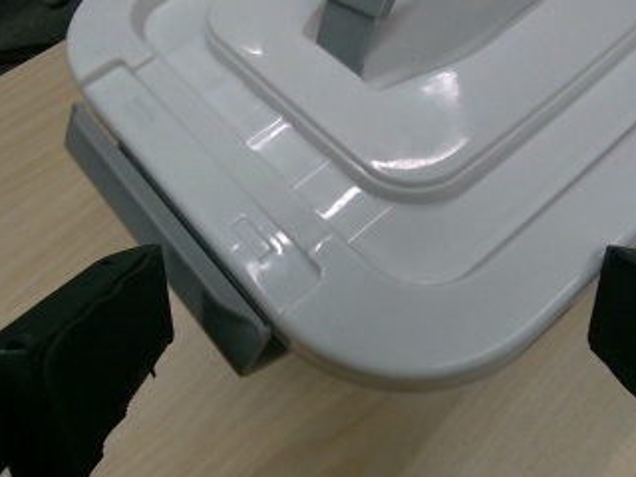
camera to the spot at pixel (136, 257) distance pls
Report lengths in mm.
79 millimeters
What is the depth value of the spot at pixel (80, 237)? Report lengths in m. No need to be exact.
0.27 meters
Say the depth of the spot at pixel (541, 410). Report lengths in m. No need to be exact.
0.20 meters
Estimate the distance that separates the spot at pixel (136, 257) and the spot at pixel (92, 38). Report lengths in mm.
100 millimeters
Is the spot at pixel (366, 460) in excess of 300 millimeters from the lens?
no
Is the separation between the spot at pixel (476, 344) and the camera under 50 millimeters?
no
